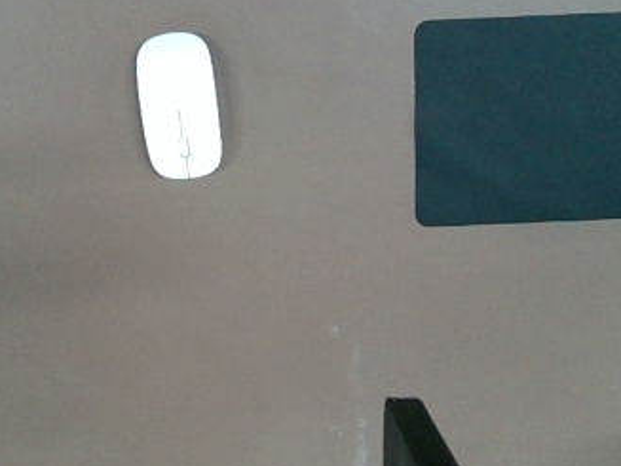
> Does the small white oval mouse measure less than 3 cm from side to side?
No
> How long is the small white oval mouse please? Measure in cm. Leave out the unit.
11.1
